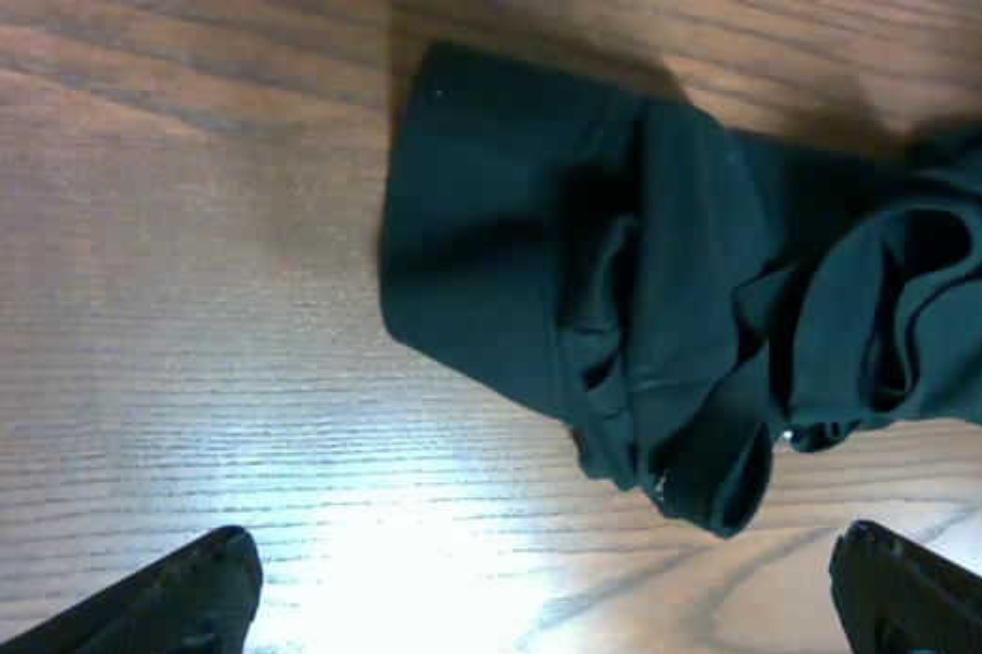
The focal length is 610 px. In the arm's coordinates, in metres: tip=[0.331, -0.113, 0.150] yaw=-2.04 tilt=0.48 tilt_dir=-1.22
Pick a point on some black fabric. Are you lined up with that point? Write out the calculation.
Black fabric: pixel (713, 289)
Spot straight below the gripper: (410, 380)
Gap right in the image ≈ 0.105 m
Gap up in the image ≈ 0.039 m
Image right, in the arm's axes = (cos(yaw), sin(yaw)) = (cos(-2.04), sin(-2.04)) = (-0.452, -0.892)
Image up, in the arm's axes = (-sin(yaw), cos(yaw)) = (0.892, -0.452)
Move = gap right * image right + gap up * image up = 0.105 * (-0.452, -0.892) + 0.039 * (0.892, -0.452) = (-0.013, -0.111) m
New position = tip + move = (0.331, -0.113) + (-0.013, -0.111) = (0.318, -0.224) m
Length of the move = sqrt((-0.013)^2 + (-0.111)^2) = 0.112 m
Lined up (within 0.02 m)? 0.112 >= 0.02, so no
